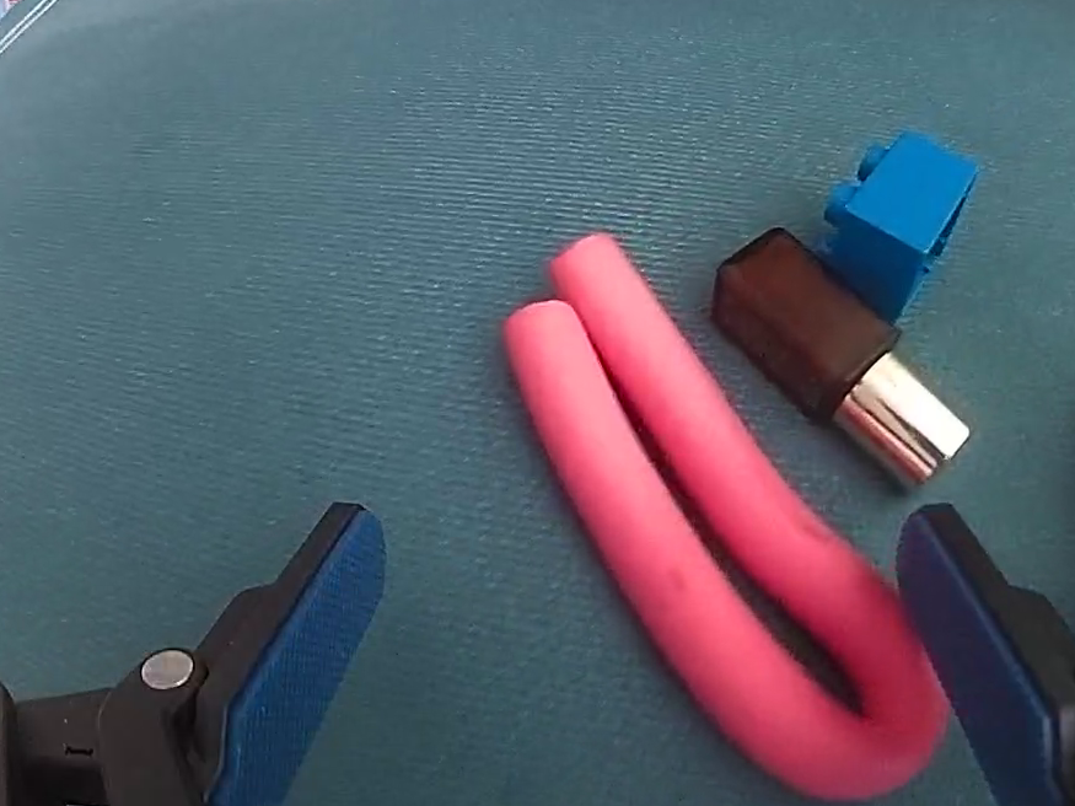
Operator: If you removed whichever of the hot pink foam tube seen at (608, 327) or the blue toy brick seen at (896, 216) is further left in the image, which would remain?
Robot: The blue toy brick.
Operator: To make the blue toy brick seen at (896, 216) bump the hot pink foam tube by a sideways shove, should the shove go leftward or rightward, as the camera sees it?
Robot: Leftward.
